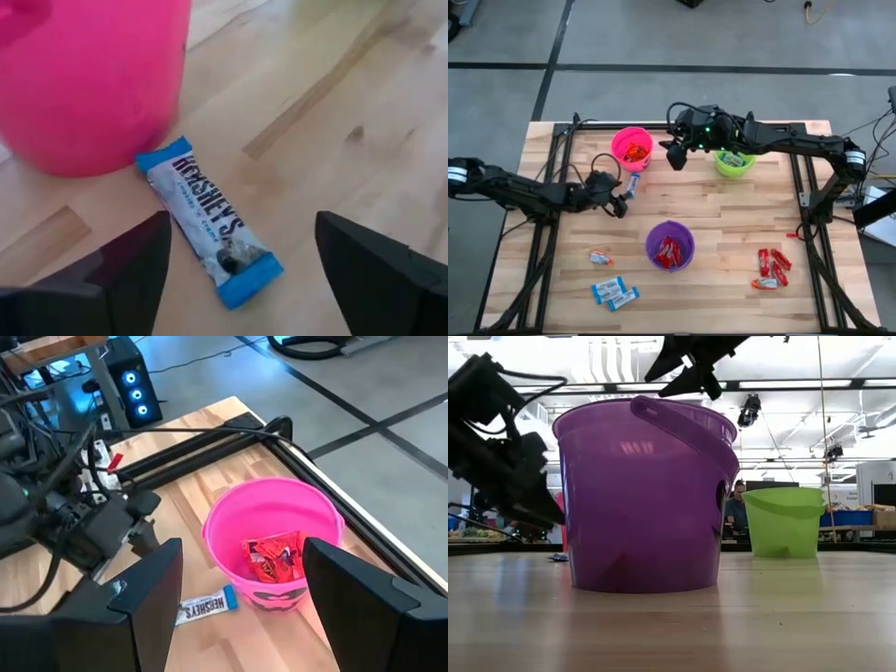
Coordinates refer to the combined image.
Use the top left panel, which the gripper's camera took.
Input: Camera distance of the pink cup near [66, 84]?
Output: Somewhere near 11.0 centimetres.
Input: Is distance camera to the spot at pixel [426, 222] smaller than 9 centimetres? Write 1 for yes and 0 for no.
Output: 0
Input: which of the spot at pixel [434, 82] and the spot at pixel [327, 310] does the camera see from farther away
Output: The spot at pixel [434, 82] is further away.
